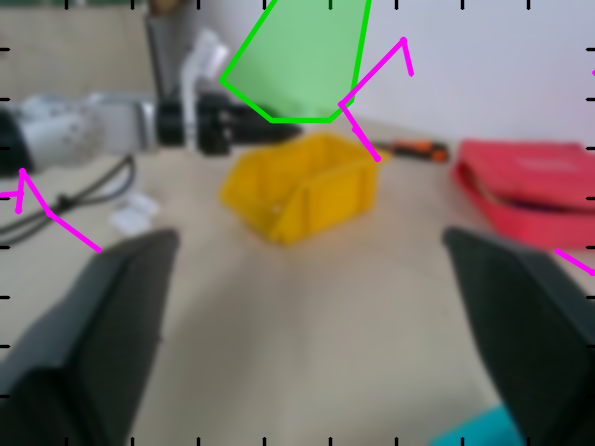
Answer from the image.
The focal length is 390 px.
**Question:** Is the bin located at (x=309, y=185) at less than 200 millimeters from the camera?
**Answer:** no

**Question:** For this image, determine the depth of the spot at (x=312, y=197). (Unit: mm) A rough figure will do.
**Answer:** 431 millimeters

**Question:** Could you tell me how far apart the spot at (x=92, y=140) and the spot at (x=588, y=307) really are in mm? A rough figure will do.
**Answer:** 374 millimeters

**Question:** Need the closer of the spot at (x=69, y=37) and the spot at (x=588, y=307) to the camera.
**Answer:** the spot at (x=588, y=307)

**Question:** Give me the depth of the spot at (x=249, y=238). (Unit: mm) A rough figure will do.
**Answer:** 504 millimeters

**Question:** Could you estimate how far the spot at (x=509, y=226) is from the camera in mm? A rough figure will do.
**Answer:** 471 millimeters

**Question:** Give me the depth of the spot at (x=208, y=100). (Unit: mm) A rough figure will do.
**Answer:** 393 millimeters

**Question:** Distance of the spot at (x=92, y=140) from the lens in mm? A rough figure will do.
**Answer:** 344 millimeters

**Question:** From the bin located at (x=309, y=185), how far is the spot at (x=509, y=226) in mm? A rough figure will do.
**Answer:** 254 millimeters

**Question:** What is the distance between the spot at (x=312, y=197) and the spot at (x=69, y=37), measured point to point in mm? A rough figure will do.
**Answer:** 911 millimeters

